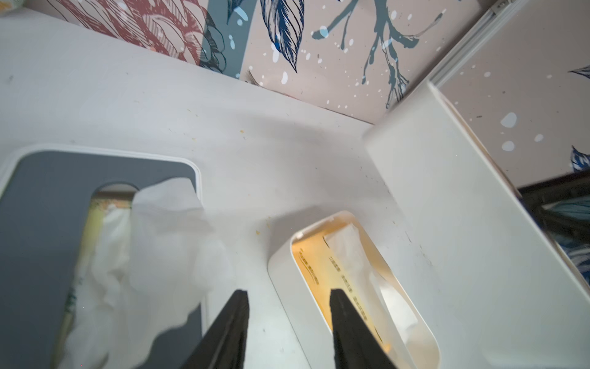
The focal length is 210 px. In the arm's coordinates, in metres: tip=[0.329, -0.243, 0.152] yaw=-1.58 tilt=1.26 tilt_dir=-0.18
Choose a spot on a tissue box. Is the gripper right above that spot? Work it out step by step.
Tissue box: pixel (312, 329)
Going straight down, the gripper lands at: (214, 340)
Offset right in the picture ~ 0.085 m
Offset up in the picture ~ 0.009 m
Picture right, in the arm's axes = (cos(yaw), sin(yaw)) = (cos(-1.58), sin(-1.58)) = (-0.009, -1.000)
Picture up, in the arm's axes = (-sin(yaw), cos(yaw)) = (1.000, -0.009)
Move = offset right * picture right + offset up * picture up = 0.085 * (-0.009, -1.000) + 0.009 * (1.000, -0.009) = (0.008, -0.085) m
New position = tip + move = (0.329, -0.243) + (0.008, -0.085) = (0.337, -0.328) m
Distance to move = sqrt(0.008**2 + (-0.085)**2) = 0.085 m
Lined up (within 0.02 m)? 0.085 >= 0.02, so no
